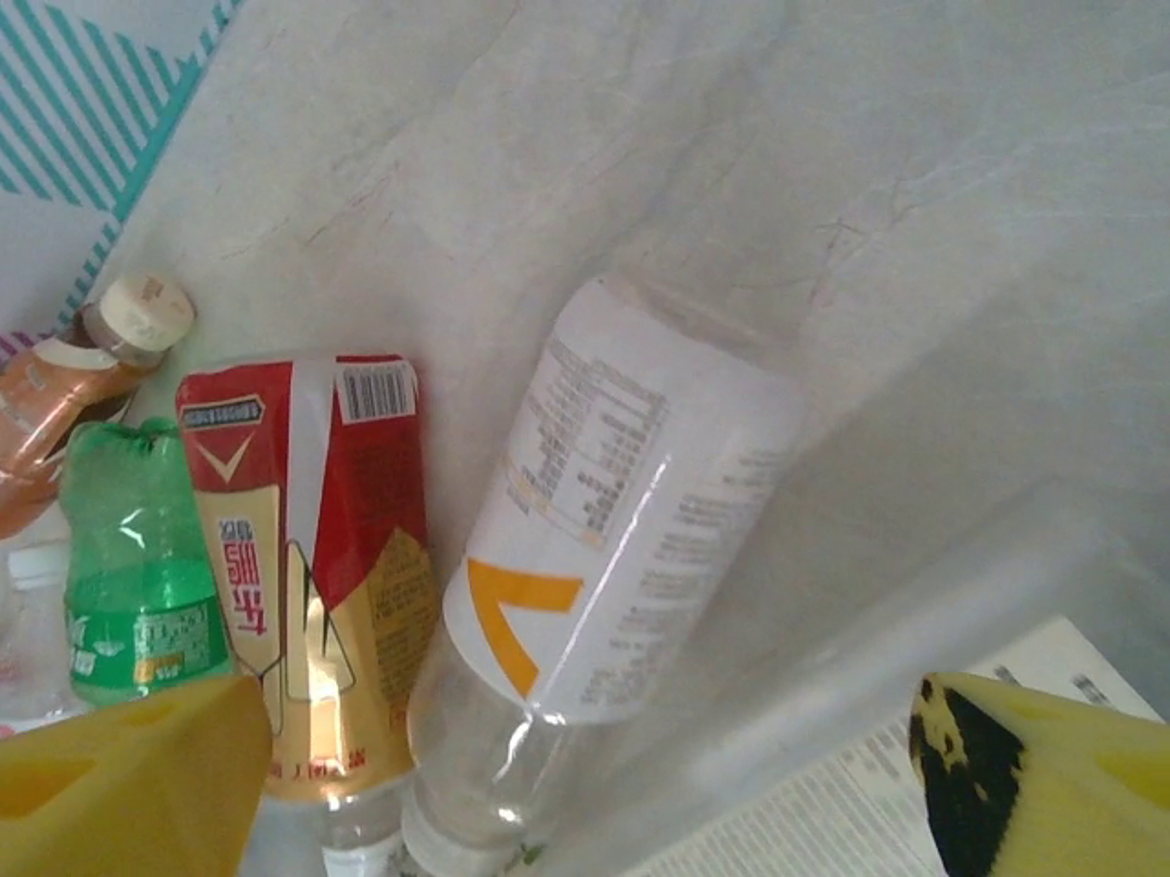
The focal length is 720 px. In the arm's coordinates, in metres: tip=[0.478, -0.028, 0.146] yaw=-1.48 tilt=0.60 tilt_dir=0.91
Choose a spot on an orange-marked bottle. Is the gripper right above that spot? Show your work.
Orange-marked bottle: at (604, 530)
Where the gripper would land: (785, 532)
Error right in the image ≈ -0.027 m
Error up in the image ≈ 0.011 m
Image right, in the arm's axes = (cos(yaw), sin(yaw)) = (cos(-1.48), sin(-1.48)) = (0.091, -0.996)
Image up, in the arm's axes = (-sin(yaw), cos(yaw)) = (0.996, 0.091)
Move = error right * image right + error up * image up = -0.027 * (0.091, -0.996) + 0.011 * (0.996, 0.091) = (0.008, 0.028) m
Goal = tip + move = (0.478, -0.028) + (0.008, 0.028) = (0.486, 0.000) m
Distance to move = sqrt(0.008^2 + 0.028^2) = 0.029 m
Lined up (within 0.02 m)? 0.029 >= 0.02, so no
